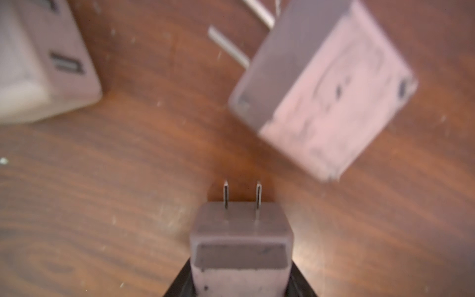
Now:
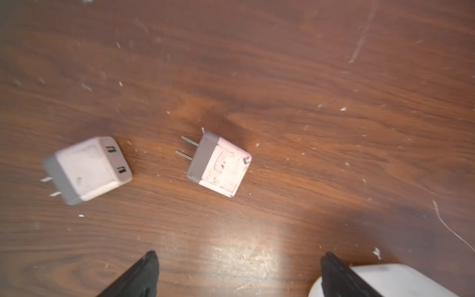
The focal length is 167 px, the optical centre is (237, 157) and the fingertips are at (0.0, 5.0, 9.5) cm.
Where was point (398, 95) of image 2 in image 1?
out of view
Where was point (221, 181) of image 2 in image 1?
[320, 135]
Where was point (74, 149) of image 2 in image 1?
out of view
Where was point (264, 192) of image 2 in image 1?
[369, 179]
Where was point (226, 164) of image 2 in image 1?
[350, 87]
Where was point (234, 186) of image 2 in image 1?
[347, 156]
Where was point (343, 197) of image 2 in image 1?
out of view
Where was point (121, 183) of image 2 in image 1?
[62, 99]
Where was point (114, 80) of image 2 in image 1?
out of view
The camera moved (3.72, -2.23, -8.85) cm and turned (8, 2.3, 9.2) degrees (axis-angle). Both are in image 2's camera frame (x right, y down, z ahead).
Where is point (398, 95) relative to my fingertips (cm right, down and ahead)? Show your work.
In image 1: out of view, so can't triangulate
Estimated depth: about 17.5 cm
Right of the camera: about 16.9 cm
Down from the camera: about -6.1 cm
Offset = (right, down, depth) - fingertips = (16.9, -6.1, 17.5) - (0.0, 5.0, 9.5) = (16.9, -11.1, 8.0) cm
Is that point where the fingertips would close? no
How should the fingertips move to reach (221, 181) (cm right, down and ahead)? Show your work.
In image 1: (320, 135)
Lens distortion: small
Corrected for the turn = (320, 135) rotated by (-8, -2.3, -9.2) degrees = (308, 147)
Shift in x = 308 - 221 = 87 px
Pixels from centre = 308 - 237 = 71 px
Depth = (focal length * move right - pixels from centre * move ahead) / shift = (167 * 3.72 - 71 * (-8.85)) / 87 = (621.24 - (-628.35)) / 87 = 1249.59 / 87 = 14.4 cm
Right of the camera = (x - centre x) * depth / focal length = (221 - 237) * 14.4 / 167 = -1.4 cm
Down from the camera = (y - centre y) * depth / focal length = (181 - 157) * 14.4 / 167 = 2.1 cm
Offset = (right, down, depth) - fingertips = (-1.4, 2.1, 14.4) - (0.0, 5.0, 9.5) = (-1.4, -2.9, 4.9) cm
Is that point where the fingertips would close? no
